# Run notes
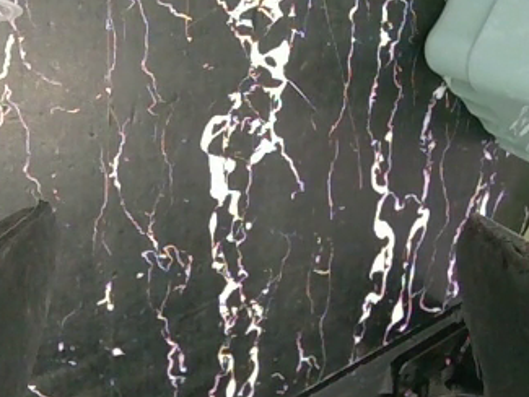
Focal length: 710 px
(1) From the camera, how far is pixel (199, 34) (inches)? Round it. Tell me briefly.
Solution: About 13 inches.
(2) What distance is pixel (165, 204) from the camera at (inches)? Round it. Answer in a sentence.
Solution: Its depth is about 14 inches.
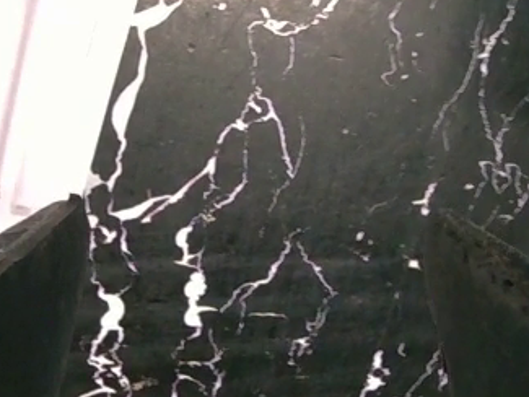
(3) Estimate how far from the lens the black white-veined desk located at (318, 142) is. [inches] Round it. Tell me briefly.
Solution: 10 inches or so.
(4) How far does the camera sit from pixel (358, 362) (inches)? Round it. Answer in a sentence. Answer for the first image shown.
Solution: The depth is 21 inches.
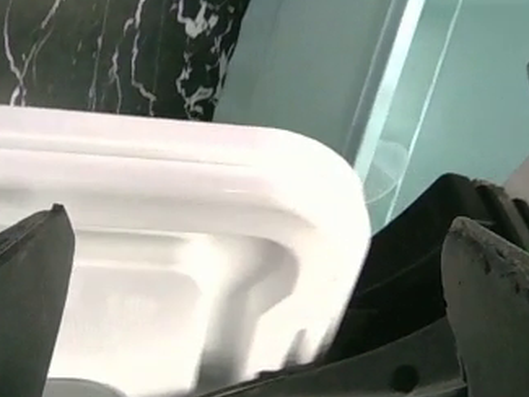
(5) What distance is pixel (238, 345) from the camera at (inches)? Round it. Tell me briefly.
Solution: Close to 8 inches.
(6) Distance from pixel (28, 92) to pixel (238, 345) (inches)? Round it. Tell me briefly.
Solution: Straight line: 9 inches.
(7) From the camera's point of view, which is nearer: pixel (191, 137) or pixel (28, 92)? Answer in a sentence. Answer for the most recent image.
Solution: Pixel (191, 137) sits closer.
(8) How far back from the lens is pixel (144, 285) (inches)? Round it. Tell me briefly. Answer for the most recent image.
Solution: 8 inches, roughly.
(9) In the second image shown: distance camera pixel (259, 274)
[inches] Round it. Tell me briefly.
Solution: 12 inches, roughly.
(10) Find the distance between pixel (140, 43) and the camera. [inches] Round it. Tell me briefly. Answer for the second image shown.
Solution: About 9 inches from the camera.
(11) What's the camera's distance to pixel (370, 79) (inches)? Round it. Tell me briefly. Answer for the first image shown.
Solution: 17 inches or so.
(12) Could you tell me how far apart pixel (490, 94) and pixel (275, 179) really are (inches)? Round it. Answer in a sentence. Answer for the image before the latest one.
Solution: It's about 4 inches.
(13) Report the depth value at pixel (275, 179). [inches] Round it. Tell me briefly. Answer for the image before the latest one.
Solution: About 11 inches from the camera.
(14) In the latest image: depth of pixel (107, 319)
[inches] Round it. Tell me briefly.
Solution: 8 inches or so.
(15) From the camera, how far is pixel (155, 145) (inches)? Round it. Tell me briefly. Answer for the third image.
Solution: 6 inches.
